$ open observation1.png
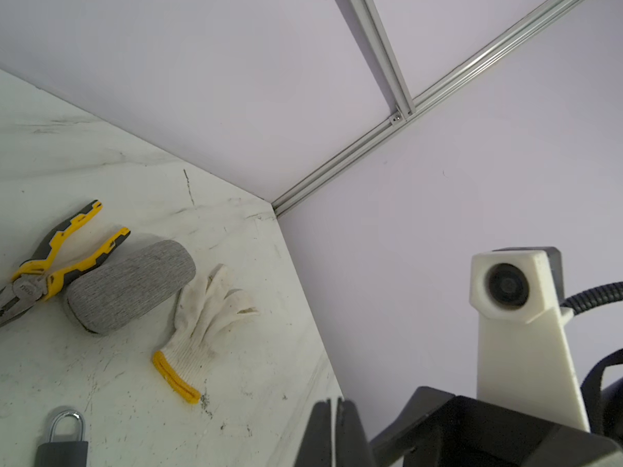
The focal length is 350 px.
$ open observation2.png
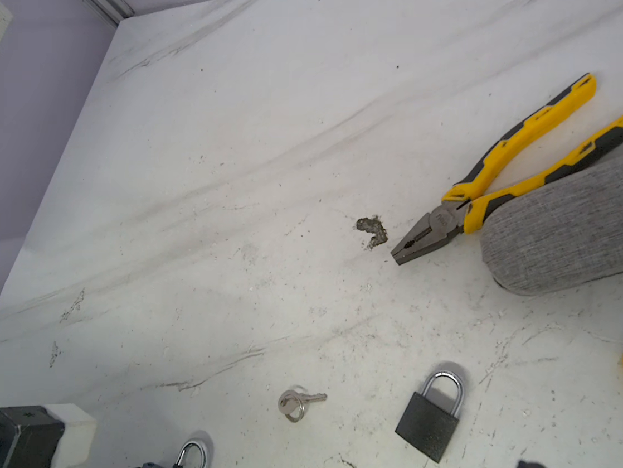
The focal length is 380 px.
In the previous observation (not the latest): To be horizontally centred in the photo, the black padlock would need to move right.
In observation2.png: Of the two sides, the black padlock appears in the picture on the right.
